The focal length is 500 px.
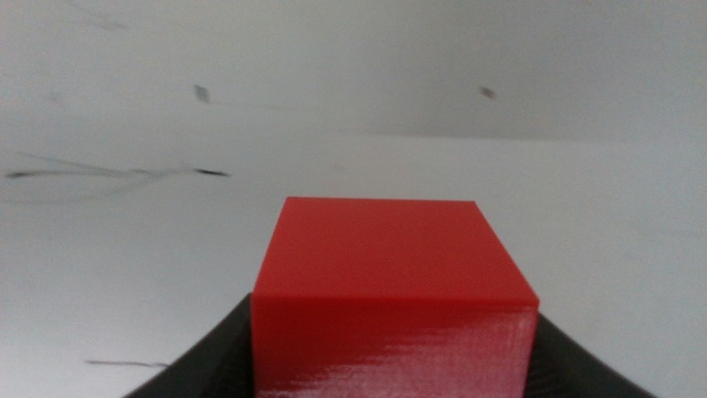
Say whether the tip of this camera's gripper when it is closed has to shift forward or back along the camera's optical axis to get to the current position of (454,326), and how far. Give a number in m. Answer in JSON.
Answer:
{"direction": "back", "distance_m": 0.021}

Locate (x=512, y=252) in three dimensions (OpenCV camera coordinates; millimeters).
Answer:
(67, 23, 210)

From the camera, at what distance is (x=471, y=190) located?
0.203 metres

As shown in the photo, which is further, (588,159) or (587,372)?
(588,159)

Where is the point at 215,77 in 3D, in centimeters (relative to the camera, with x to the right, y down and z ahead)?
(-5.2, -4.6, 19.1)

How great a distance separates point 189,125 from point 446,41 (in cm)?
10.4

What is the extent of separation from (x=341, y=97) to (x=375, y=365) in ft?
0.393

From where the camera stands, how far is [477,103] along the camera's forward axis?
0.631ft

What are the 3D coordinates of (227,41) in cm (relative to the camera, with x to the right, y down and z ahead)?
(-4.7, -5.8, 18.7)

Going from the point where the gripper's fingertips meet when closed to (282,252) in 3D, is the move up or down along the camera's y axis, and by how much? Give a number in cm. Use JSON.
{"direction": "up", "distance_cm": 1.9}

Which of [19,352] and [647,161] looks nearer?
[647,161]

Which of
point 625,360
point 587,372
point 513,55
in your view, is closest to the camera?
point 587,372

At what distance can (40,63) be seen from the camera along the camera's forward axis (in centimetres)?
19.0

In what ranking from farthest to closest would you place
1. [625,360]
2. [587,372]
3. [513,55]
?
[625,360] > [513,55] > [587,372]

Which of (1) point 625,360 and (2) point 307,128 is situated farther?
(1) point 625,360

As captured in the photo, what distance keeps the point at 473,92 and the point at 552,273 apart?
84 millimetres

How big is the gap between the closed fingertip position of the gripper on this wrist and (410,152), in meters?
0.096

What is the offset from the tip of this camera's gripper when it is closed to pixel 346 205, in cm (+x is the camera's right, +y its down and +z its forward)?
(-0.9, -3.0, 2.7)

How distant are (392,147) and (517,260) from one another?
7.2 cm

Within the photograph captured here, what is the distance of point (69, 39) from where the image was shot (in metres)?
0.187

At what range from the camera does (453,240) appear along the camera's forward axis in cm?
12.4

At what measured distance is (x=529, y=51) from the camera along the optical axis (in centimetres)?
18.6

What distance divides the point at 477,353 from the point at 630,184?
0.446ft

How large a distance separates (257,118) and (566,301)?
15.0cm

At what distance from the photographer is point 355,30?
0.611 ft

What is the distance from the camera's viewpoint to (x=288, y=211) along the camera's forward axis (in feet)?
0.459

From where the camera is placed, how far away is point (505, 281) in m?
0.111
